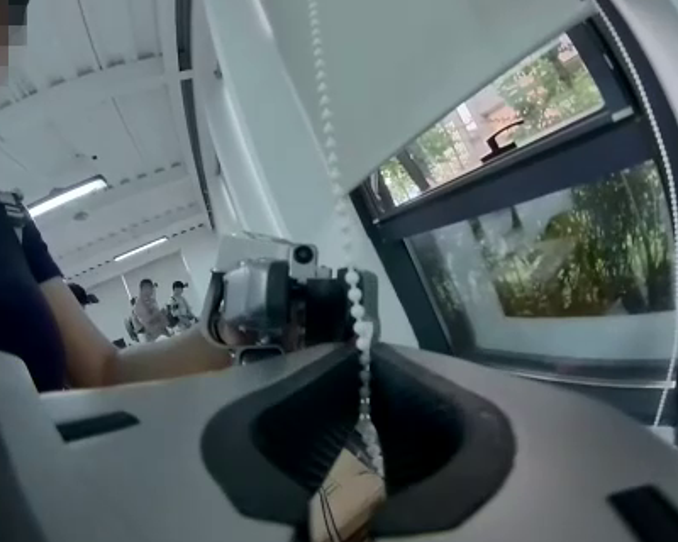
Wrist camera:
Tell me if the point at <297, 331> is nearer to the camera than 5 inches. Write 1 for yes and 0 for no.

0

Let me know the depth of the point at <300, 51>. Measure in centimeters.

about 63.7 centimeters

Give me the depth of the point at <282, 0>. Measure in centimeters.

about 57.4 centimeters

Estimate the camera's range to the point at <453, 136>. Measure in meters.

about 0.647 meters

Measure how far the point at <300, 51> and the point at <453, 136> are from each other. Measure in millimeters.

about 571 millimeters

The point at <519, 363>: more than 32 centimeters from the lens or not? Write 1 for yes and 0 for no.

1

